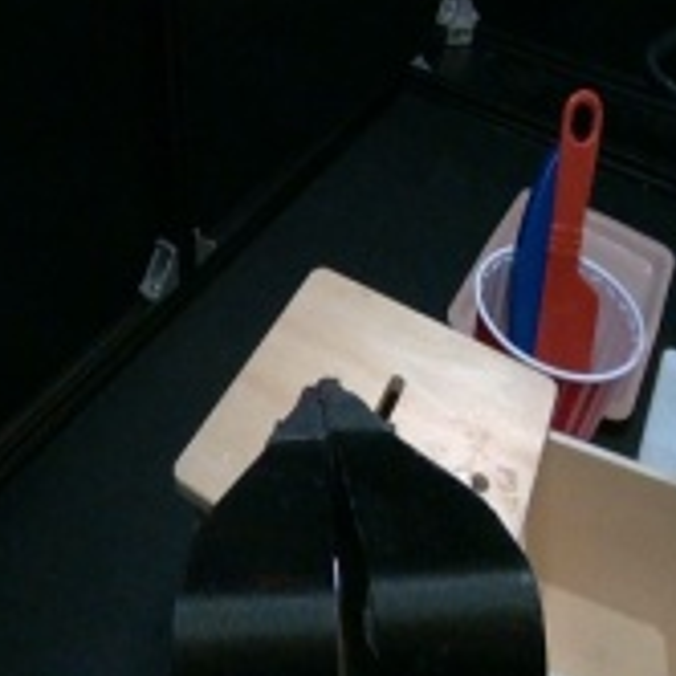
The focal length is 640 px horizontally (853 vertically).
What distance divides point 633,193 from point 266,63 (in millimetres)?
396

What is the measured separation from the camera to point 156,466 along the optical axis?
0.431 metres

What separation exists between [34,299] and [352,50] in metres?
0.427

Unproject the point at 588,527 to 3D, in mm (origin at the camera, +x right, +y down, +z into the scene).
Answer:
(135, 77, 359)

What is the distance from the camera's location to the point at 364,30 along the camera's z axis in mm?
718

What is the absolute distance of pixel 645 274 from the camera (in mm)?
593

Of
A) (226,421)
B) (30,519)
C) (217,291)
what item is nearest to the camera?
(226,421)

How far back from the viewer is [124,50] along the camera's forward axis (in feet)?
1.399

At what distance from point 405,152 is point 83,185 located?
1.250 ft

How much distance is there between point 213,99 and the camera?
0.521m

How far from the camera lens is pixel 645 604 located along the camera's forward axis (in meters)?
0.373

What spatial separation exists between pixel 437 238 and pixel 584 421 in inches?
10.46

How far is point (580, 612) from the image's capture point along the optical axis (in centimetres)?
37.5

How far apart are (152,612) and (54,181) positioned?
0.217m

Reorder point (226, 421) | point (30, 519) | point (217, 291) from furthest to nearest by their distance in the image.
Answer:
point (217, 291) → point (30, 519) → point (226, 421)

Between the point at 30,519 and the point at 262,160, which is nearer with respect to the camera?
the point at 30,519

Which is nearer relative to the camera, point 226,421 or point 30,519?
point 226,421

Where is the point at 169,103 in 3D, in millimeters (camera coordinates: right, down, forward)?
(-126, -131, 463)

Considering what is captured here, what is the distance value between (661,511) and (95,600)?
12.42 inches

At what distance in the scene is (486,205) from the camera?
0.657 m

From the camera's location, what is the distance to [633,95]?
81.7 centimetres

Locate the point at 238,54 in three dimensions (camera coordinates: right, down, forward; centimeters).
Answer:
(-8.5, -18.1, 53.3)

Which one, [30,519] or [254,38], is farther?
[254,38]
